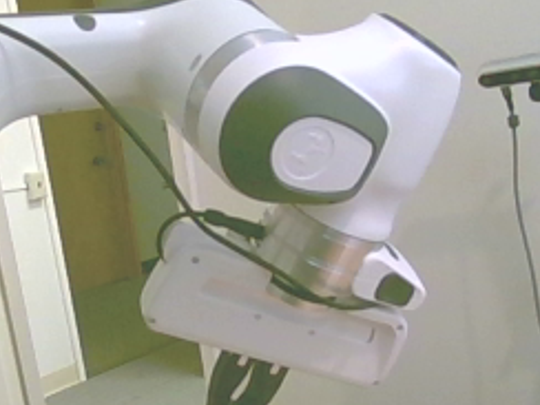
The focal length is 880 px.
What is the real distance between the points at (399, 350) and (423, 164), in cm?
15.4
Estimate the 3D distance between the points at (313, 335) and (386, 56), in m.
0.212
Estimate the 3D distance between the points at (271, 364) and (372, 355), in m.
0.078
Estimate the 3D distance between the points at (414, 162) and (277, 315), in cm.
14.7
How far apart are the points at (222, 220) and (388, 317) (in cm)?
14.3
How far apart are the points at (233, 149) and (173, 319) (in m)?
0.163
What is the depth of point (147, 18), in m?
0.556
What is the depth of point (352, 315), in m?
0.645
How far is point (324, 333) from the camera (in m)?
0.649
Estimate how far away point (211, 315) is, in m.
0.624
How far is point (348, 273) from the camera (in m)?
0.597
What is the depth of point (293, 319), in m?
0.639
